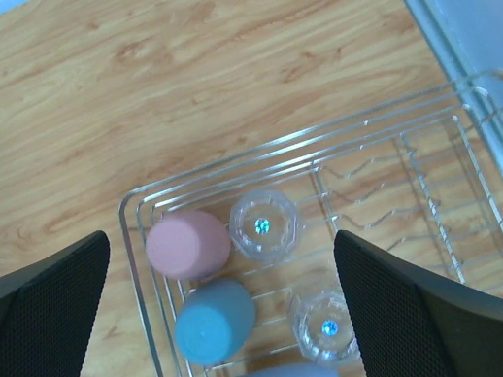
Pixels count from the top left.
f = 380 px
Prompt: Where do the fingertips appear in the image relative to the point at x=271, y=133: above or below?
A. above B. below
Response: B. below

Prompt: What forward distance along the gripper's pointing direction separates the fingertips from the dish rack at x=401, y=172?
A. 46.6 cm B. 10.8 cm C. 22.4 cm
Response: C. 22.4 cm

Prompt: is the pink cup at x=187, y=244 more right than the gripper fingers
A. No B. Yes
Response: A. No

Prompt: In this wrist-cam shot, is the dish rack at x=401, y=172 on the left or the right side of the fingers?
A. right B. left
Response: A. right

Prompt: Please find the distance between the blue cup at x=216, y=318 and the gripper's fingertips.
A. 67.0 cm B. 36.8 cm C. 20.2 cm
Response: C. 20.2 cm

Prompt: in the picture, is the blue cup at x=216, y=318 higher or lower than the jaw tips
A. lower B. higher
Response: A. lower

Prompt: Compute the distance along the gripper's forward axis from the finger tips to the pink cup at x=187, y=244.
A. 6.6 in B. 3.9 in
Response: B. 3.9 in

